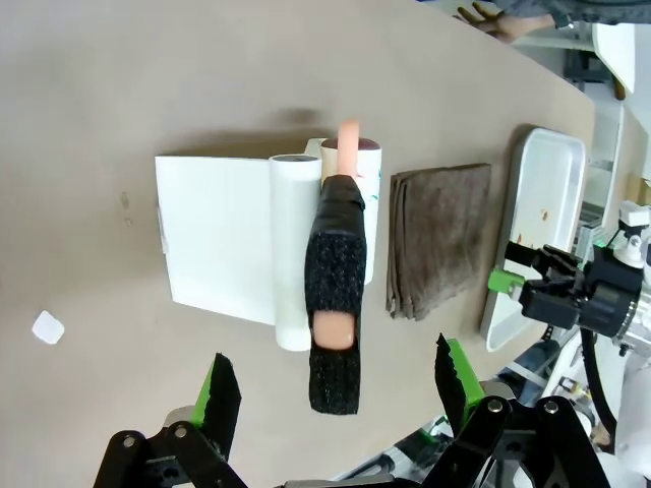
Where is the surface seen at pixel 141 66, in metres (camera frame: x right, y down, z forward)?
(-0.117, -0.120, 0.181)

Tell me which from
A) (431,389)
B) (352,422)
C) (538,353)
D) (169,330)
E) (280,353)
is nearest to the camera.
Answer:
(169,330)

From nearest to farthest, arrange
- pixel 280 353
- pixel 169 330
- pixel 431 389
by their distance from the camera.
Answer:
pixel 169 330 → pixel 280 353 → pixel 431 389

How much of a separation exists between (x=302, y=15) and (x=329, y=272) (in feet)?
0.708

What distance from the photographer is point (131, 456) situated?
0.078 metres

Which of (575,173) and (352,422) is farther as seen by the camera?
(575,173)

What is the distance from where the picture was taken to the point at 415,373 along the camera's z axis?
49.8 centimetres

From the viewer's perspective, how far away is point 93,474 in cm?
24.6

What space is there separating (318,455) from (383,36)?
480 millimetres

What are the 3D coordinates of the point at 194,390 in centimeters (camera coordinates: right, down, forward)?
(-11.9, 11.0, 28.8)

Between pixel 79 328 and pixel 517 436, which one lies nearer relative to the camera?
pixel 517 436

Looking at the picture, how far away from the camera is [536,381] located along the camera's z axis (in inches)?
79.59

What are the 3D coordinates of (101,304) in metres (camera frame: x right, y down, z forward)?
(-0.159, 0.028, 0.217)

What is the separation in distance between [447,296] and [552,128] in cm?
37.3

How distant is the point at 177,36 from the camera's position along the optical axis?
0.610 feet

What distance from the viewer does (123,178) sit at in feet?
0.659

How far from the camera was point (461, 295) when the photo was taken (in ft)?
1.626

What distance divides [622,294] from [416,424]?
1.338 ft

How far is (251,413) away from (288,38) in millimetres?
332

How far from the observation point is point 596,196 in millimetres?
2744

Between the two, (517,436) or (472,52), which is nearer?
(517,436)

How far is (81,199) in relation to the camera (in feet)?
0.618

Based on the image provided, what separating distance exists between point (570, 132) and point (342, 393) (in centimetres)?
70.6
